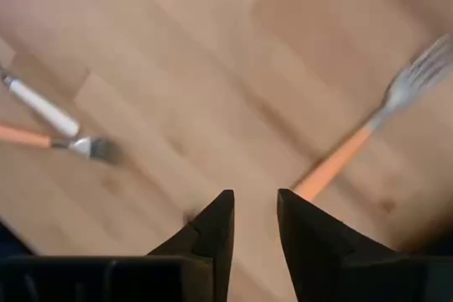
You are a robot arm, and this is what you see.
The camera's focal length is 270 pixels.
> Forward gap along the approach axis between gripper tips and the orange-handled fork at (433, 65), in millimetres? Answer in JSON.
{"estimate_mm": 125}
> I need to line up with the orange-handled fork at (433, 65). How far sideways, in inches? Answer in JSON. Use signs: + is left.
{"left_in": -5.7}
